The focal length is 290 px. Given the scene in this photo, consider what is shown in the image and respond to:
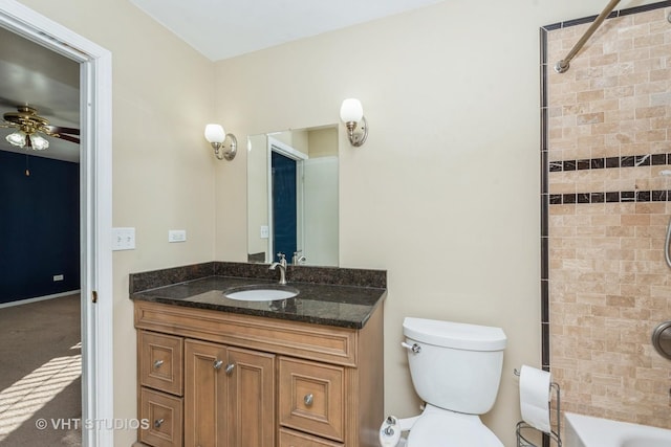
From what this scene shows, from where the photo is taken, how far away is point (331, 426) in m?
1.20

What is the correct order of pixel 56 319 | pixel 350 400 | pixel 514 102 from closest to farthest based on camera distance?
1. pixel 350 400
2. pixel 514 102
3. pixel 56 319

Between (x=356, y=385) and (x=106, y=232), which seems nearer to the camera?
(x=356, y=385)

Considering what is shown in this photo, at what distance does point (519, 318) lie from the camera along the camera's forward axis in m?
1.47

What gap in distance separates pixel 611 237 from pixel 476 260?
572 millimetres

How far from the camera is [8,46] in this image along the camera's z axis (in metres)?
1.83

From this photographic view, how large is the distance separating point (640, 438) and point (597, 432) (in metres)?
0.16

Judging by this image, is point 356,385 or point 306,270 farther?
point 306,270

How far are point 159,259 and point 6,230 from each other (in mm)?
4684

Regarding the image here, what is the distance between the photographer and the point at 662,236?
127cm

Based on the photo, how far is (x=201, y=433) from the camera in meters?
1.44

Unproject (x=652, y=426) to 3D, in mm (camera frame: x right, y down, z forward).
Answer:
(1390, 891, 1282)

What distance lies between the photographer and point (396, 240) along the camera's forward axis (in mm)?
1697

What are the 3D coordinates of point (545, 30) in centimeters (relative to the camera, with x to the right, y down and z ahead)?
(102, -94, 142)

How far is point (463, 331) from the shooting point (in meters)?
1.41

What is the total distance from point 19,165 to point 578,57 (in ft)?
22.4

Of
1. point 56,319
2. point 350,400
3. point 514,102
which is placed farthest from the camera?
point 56,319

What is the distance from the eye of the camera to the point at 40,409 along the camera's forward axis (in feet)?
6.48

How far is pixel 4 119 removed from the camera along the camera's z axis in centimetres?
286

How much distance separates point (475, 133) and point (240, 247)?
1668 millimetres

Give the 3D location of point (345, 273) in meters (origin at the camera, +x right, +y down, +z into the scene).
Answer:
(0.06, 0.31, 1.79)

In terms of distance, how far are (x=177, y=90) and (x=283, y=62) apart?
0.72 m
